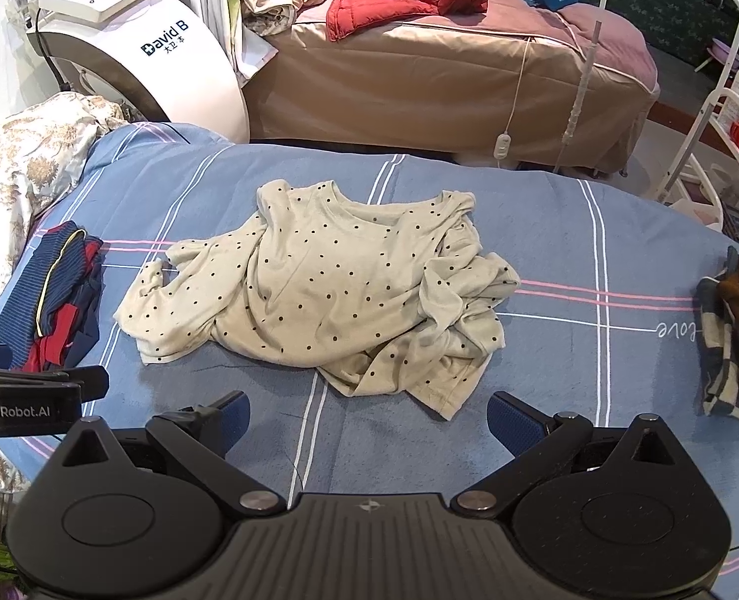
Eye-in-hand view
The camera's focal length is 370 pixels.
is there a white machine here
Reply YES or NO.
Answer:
YES
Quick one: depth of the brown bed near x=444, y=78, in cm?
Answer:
Along the camera's viewing axis, the brown bed near x=444, y=78 is 97.6 centimeters out.
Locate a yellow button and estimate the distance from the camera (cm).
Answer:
This image doesn't seem to have a yellow button in it.
